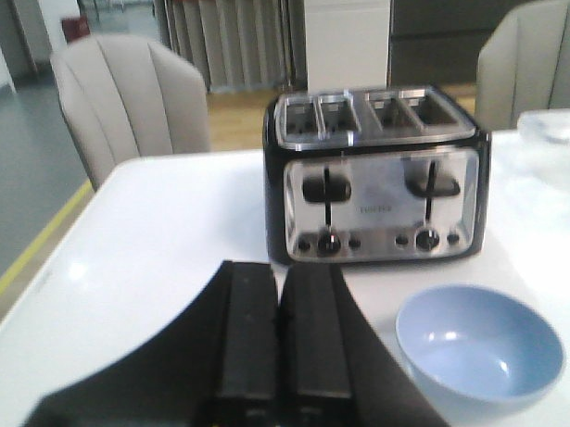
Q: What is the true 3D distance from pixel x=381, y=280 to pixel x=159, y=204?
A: It comes to 40.2 centimetres.
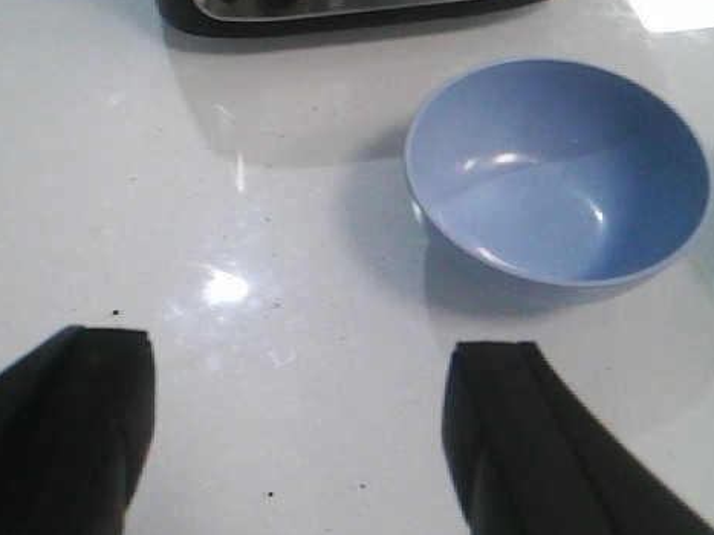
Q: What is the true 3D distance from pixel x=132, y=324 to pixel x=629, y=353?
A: It comes to 23.0 centimetres.
